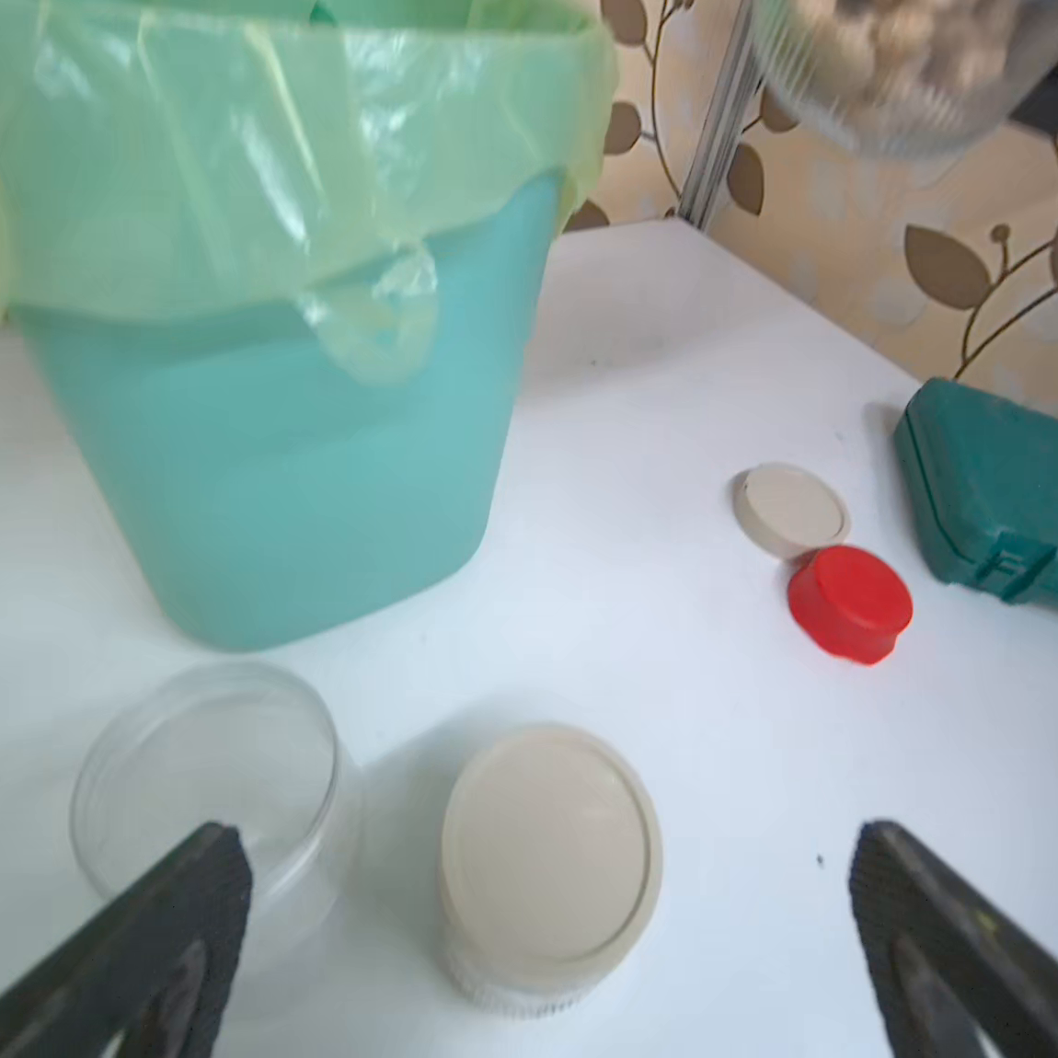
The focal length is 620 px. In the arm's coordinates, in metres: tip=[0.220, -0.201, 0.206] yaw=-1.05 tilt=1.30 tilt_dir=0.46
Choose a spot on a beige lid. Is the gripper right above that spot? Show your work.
Beige lid: pixel (548, 852)
Spot straight below the gripper: below the image
Error right in the image ≈ 0.025 m
Error up in the image ≈ 0.043 m
Image right, in the arm's axes = (cos(yaw), sin(yaw)) = (cos(-1.05), sin(-1.05)) = (0.498, -0.867)
Image up, in the arm's axes = (-sin(yaw), cos(yaw)) = (0.867, 0.498)
Move = error right · image right + error up · image up = 0.025 · (0.498, -0.867) + 0.043 · (0.867, 0.498) = (0.050, 0.000) m
New position = tip + move = (0.220, -0.201) + (0.050, 0.000) = (0.270, -0.201) m
Distance to move = √(0.050² + 0.000²) = 0.050 m
Lined up (within 0.02 m)? 0.050 ≥ 0.02, so no
